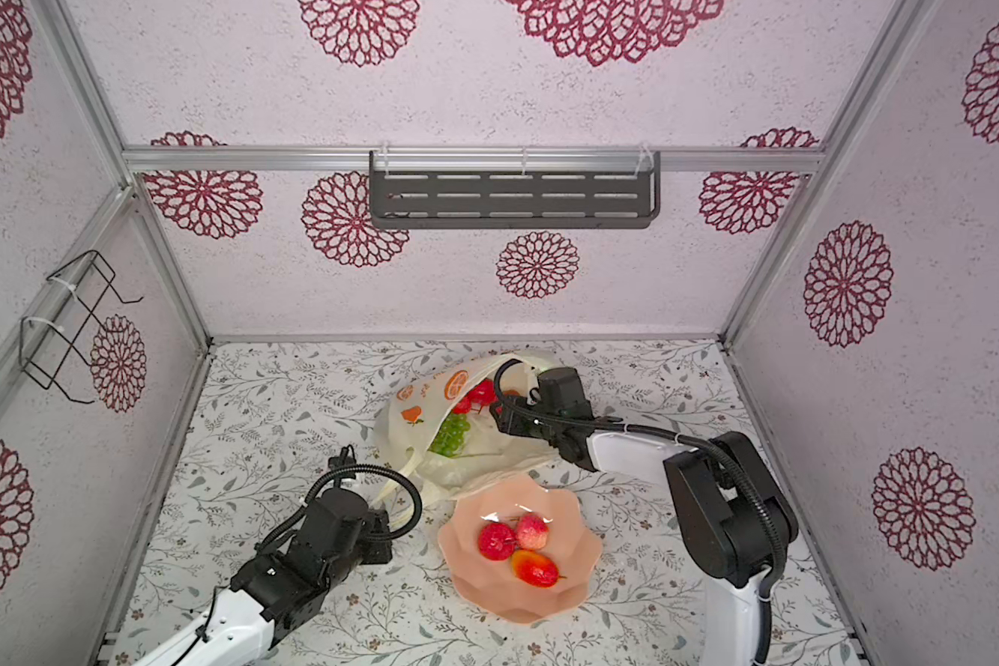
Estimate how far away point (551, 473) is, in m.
1.03
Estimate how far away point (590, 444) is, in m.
0.74
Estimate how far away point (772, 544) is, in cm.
49.1
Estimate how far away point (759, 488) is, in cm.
56.3
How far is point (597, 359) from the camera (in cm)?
120.7
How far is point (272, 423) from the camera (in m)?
1.09
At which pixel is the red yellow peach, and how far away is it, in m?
(533, 532), 0.885 m
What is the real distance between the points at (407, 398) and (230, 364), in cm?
42.6
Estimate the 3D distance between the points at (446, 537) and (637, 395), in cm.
51.7
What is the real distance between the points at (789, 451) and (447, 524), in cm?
71.6
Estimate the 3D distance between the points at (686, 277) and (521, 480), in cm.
58.4
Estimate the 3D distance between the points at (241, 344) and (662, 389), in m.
0.91
